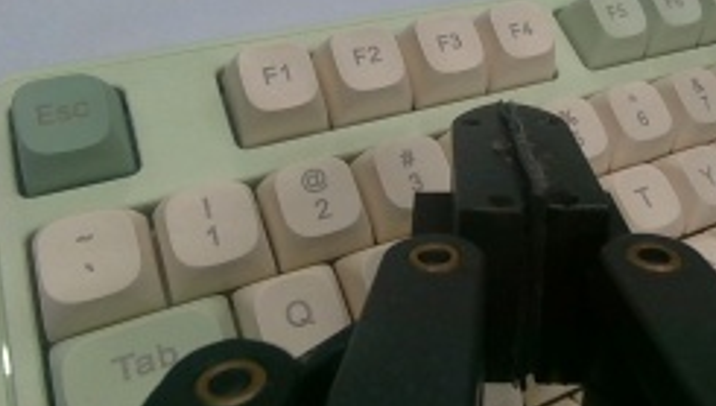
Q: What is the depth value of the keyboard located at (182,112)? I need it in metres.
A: Approximately 0.128 m
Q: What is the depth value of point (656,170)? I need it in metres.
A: Approximately 0.130 m
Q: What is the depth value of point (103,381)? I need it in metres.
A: Approximately 0.099 m
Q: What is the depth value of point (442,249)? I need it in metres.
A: Approximately 0.074 m
